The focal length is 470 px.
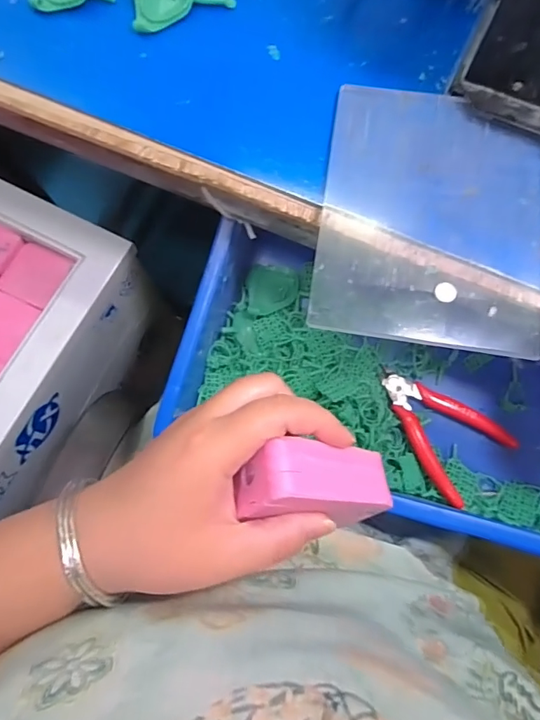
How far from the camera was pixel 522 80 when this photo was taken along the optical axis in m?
0.273

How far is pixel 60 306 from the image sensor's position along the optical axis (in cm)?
44.2

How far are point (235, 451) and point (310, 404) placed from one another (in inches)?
1.60

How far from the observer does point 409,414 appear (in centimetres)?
39.8

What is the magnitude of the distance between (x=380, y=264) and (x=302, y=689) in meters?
0.211

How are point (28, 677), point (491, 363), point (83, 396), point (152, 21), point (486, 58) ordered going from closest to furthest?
point (28, 677) < point (486, 58) < point (152, 21) < point (491, 363) < point (83, 396)

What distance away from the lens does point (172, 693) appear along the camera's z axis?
195 mm

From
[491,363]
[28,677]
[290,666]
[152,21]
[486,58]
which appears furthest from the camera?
[491,363]

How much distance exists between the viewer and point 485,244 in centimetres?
27.7

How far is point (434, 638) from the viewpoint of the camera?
0.280 metres

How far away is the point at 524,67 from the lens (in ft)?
0.869

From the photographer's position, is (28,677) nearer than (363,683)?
Yes

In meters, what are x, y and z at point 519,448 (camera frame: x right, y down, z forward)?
(0.205, 0.071, 0.393)

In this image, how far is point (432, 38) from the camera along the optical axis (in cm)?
31.8

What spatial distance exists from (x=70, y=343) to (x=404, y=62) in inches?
14.35

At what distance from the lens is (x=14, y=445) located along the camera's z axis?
0.443m

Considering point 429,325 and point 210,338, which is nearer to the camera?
point 429,325

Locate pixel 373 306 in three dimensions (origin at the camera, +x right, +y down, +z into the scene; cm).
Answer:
(6.1, -3.2, 27.5)

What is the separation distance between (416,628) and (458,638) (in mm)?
23

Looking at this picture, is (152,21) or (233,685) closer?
(233,685)

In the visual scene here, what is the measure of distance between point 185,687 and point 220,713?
0.65 inches

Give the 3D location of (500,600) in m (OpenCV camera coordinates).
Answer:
(0.189, 0.195, 0.403)

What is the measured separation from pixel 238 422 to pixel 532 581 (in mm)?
381
